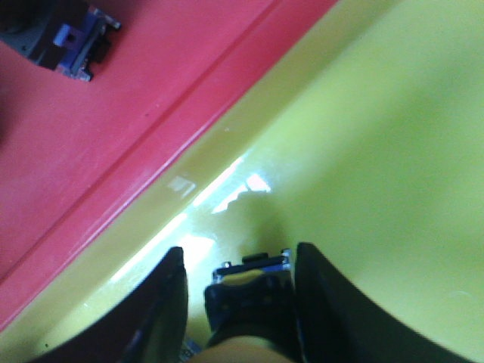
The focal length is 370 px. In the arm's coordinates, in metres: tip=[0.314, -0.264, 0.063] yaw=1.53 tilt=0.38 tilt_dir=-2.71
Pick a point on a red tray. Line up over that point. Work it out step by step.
Red tray: at (85, 145)
Spot straight below the gripper: (249, 275)
Gap right in the picture ≈ -0.084 m
Gap up in the picture ≈ 0.045 m
Picture right, in the arm's axes = (cos(yaw), sin(yaw)) = (cos(1.53), sin(1.53)) = (0.041, 0.999)
Picture up, in the arm's axes = (-sin(yaw), cos(yaw)) = (-0.999, 0.041)
Move = gap right · picture right + gap up · picture up = -0.084 · (0.041, 0.999) + 0.045 · (-0.999, 0.041) = (-0.048, -0.082) m
Goal = tip + move = (0.314, -0.264) + (-0.048, -0.082) = (0.266, -0.346) m
Distance to move = √((-0.048)² + (-0.082)²) = 0.095 m
Lined up before moving (within 0.02 m)? 0.095 ≥ 0.02, so no
